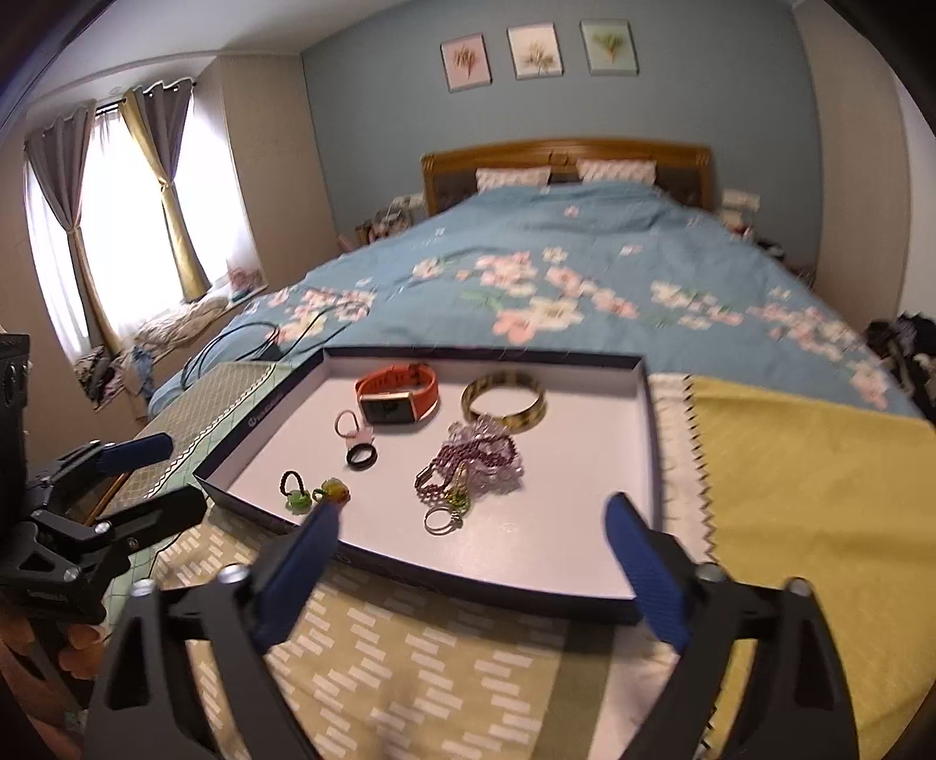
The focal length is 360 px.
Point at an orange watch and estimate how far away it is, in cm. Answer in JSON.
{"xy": [398, 394], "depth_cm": 25.7}
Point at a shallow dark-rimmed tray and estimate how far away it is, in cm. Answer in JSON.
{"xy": [644, 409], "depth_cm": 22.0}
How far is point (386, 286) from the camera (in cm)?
92.9
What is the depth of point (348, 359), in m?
0.336
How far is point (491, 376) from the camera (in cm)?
29.0
